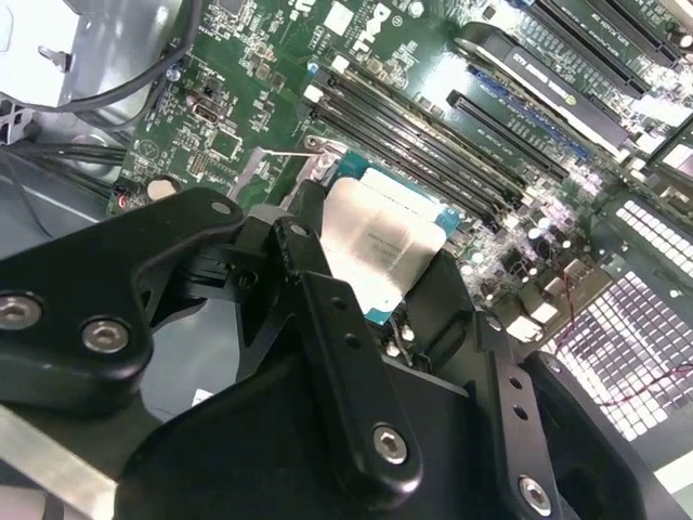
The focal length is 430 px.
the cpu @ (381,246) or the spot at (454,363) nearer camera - the spot at (454,363)
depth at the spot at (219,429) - 6 centimeters
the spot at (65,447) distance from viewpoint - 5 centimeters
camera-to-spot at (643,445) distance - 22 centimeters
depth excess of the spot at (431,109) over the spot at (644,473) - 17 centimeters
